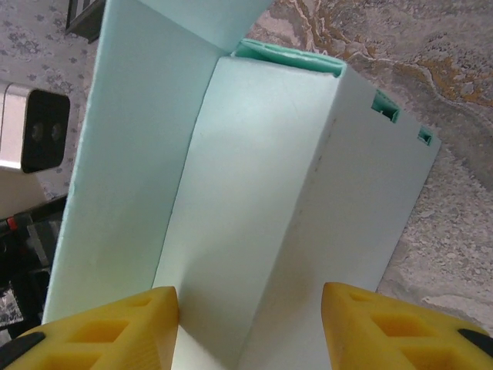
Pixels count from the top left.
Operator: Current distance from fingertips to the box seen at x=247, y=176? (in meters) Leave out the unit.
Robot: 0.040
